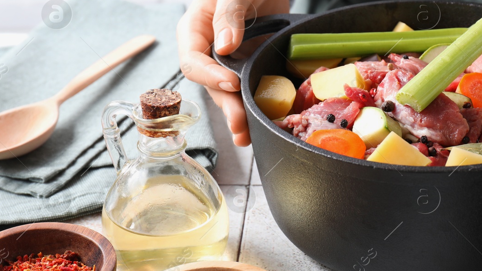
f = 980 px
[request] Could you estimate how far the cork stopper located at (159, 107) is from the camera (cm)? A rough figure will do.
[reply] The camera is 66cm from the cork stopper located at (159, 107).
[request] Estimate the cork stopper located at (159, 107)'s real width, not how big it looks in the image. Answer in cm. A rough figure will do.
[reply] 3cm
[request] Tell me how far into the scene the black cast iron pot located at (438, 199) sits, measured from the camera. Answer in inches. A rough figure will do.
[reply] Estimated at 24in.
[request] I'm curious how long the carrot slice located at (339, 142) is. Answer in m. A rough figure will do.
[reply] That's around 0.04m.
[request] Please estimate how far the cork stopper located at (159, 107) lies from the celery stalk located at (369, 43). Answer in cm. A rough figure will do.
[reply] Looks like 21cm.
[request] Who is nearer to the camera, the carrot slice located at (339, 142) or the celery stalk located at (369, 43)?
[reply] It's the carrot slice.
